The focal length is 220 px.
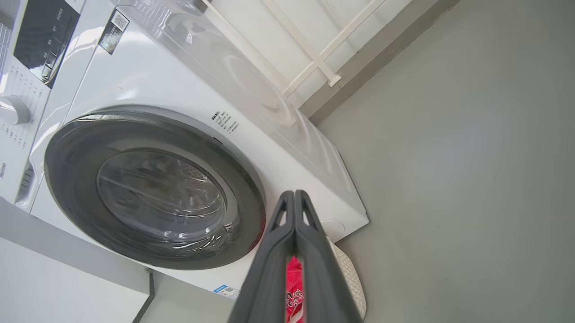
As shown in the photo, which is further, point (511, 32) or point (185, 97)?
point (511, 32)

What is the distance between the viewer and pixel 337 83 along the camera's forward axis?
1145mm

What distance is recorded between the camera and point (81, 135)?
0.376m

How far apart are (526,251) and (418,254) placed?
0.173 metres

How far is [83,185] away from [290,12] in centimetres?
108.1

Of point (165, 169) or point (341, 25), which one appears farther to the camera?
point (341, 25)

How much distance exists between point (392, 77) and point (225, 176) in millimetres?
856

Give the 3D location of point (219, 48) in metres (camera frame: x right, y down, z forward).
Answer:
(-0.163, -0.277, 0.537)

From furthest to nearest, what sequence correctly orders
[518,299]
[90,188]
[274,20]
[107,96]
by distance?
[274,20], [90,188], [107,96], [518,299]

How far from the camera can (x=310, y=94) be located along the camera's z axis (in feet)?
4.096

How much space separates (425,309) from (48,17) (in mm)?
800

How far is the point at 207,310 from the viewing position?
919 mm

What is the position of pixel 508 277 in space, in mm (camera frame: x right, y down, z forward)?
(354, 186, 327)

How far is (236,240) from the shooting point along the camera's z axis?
1.790ft

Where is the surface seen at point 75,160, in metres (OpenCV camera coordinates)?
(-0.408, 0.000, 0.413)

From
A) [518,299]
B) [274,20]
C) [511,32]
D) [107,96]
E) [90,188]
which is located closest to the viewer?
[518,299]

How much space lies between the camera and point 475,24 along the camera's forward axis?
28.71 inches

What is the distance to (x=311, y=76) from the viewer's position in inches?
47.34

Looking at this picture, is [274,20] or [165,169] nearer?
[165,169]

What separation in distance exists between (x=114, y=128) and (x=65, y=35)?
0.162m

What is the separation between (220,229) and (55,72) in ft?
1.461

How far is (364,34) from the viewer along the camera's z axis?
114.9 centimetres

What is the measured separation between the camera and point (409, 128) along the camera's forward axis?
69.2cm
